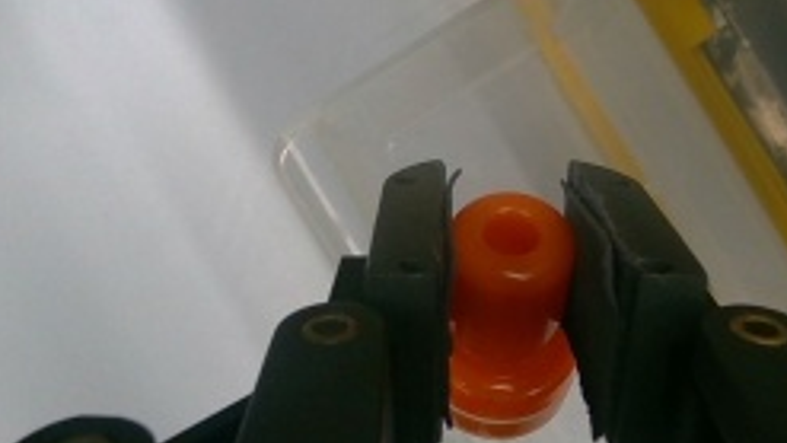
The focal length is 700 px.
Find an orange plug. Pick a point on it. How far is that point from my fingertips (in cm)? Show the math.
Where the fingertips would meet: at (505, 244), depth ~ 11.2 cm
Orange plug: at (511, 371), depth ~ 10.3 cm
Ahead = object depth - fingertip depth = 10.3 - 11.2 = -0.9 cm
Right of the fingertips ~ 0.0 cm
Down from the fingertips ~ 1.8 cm
Total distance = sqrt(ahead**2 + right**2 + down**2) = sqrt((-0.9)**2 + 0.0**2 + 1.8**2) = 2.0 cm
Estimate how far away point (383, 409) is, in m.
0.06
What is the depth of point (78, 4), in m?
0.34
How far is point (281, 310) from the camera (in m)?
0.34
